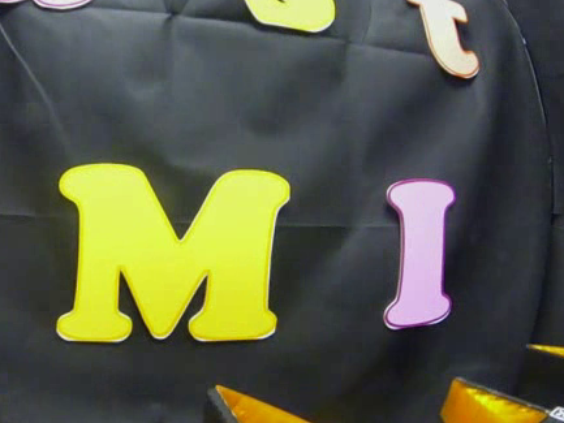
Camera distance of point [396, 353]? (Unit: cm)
72.6

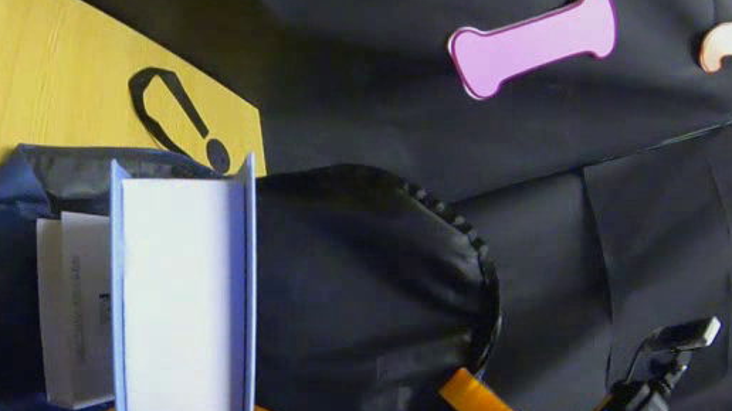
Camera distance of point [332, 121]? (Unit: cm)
74.1

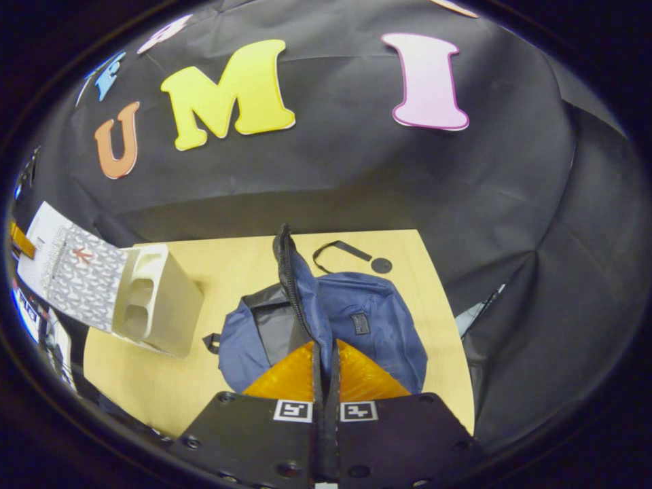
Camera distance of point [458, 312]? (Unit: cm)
97.2

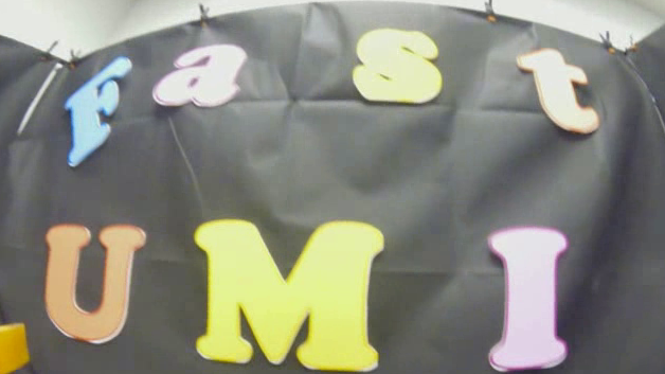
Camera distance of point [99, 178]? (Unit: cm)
75.7

